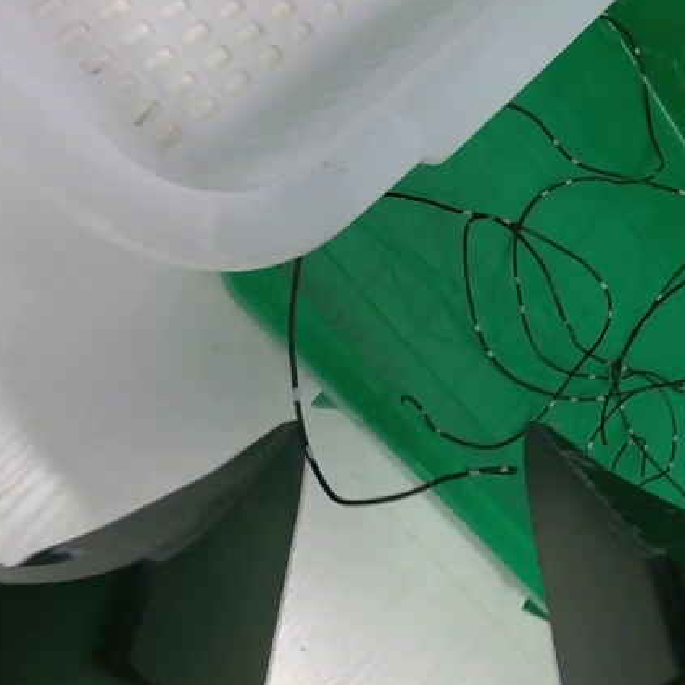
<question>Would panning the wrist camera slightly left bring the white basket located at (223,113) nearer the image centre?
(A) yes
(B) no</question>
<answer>A</answer>
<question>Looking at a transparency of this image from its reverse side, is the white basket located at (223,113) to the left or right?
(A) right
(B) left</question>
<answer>A</answer>
